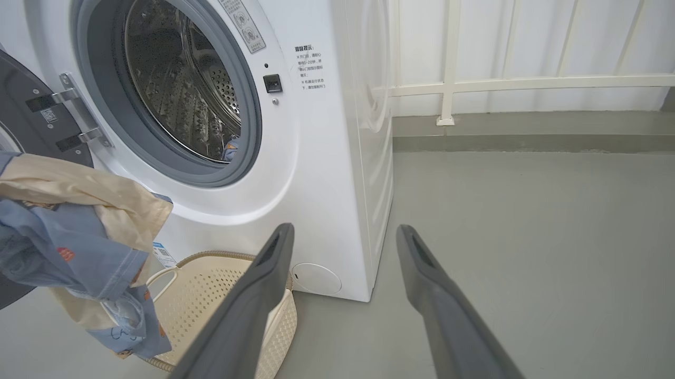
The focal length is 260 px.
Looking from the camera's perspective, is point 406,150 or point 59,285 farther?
point 406,150

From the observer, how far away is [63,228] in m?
0.212

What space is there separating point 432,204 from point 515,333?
1.232 ft

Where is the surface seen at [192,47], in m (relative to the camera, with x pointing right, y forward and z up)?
(-0.320, 0.566, 0.317)

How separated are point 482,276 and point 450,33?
2.510 feet

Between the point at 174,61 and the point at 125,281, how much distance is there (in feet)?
1.652

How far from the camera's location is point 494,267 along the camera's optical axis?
1.792 ft

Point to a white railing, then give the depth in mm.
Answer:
[528, 84], 867 mm

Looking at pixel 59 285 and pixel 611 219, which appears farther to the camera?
pixel 611 219

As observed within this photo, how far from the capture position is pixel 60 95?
408 mm

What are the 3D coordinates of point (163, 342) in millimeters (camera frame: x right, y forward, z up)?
(-220, 321, -197)

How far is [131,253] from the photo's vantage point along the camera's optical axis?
238 millimetres

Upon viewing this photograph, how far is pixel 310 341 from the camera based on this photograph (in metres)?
0.487

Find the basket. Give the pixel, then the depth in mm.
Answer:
(210, 294), 586 mm

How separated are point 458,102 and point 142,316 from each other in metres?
1.129

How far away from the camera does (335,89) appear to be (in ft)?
0.947

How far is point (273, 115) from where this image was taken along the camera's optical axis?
349 mm

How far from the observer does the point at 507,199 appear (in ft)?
2.332

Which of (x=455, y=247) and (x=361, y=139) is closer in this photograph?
(x=361, y=139)
